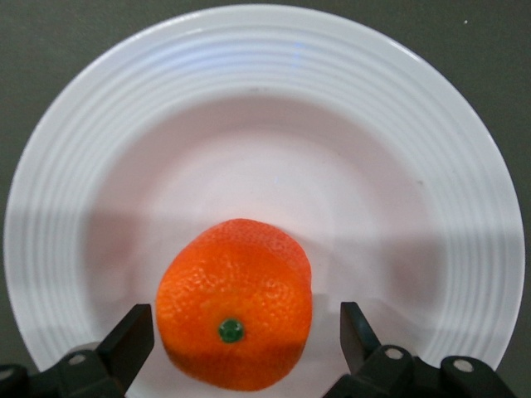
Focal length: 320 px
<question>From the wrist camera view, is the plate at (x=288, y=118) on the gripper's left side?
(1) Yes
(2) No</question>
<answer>2</answer>
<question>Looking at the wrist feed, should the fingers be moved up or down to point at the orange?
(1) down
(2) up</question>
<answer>2</answer>
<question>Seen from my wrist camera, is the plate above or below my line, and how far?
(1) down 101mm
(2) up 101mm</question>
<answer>2</answer>
